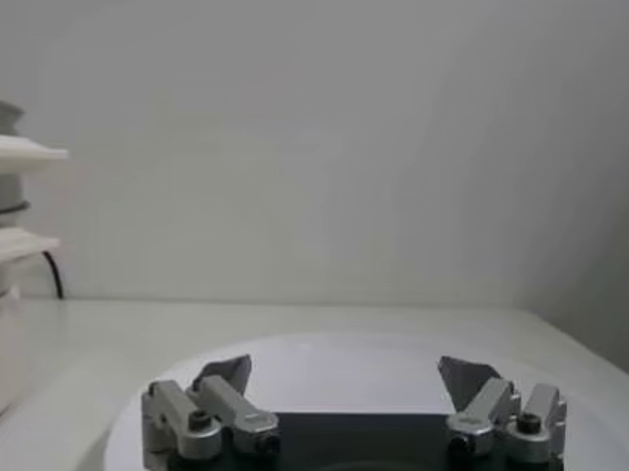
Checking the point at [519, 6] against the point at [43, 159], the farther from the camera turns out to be the point at [519, 6].
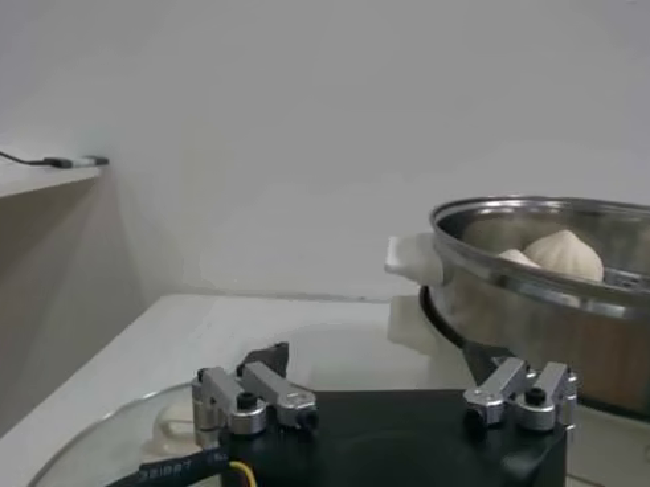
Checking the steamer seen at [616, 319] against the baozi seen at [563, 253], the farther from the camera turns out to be the baozi.
